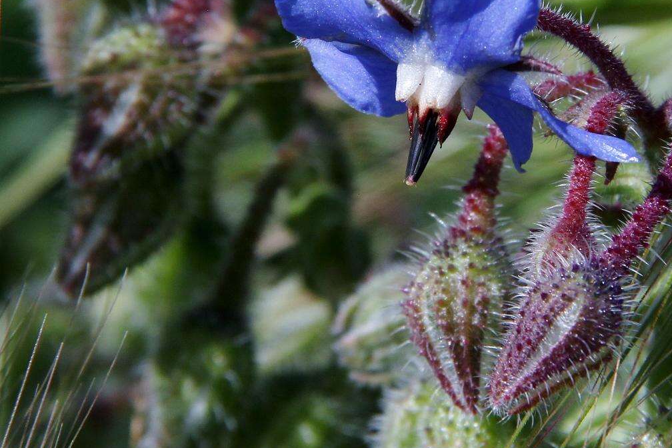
What's the as-the-crow-flies distance from the blue borage flower at 429,45 to the spot at pixel 139,70?

1.4in.

Work out whether the spot at pixel 309,442 or the blue petal at 563,130 is the more distant one.

The spot at pixel 309,442.

Depth reading at the spot at pixel 139,70?

5.3in.

Between the dark stamen cone at 421,146 and the purple-tinged bud at 464,285, how far is it?

0.4in.

